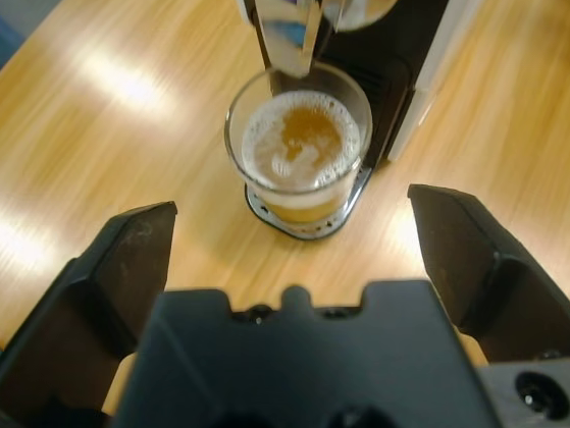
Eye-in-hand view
<question>what is distance of point (490, 258) to the camera
Reply in plain English.</question>
<answer>In camera coordinates, point (490, 258) has a depth of 7.3 cm.</answer>
<question>Please report the distance between the lens and point (435, 200). Reply in plain English.</question>
<answer>Looking through the camera, point (435, 200) is about 10.1 cm away.</answer>
<question>How far into the scene is point (364, 99), counting from the camera? Reply in plain English.</question>
<answer>The estimated depth of point (364, 99) from the camera is 14.4 cm.</answer>
<question>Which is closer to the camera if you compare point (432, 211) and point (87, 22)? Reply in plain English.</question>
<answer>Looking at point (432, 211) and point (87, 22), what sits nearer the lens is point (432, 211).</answer>
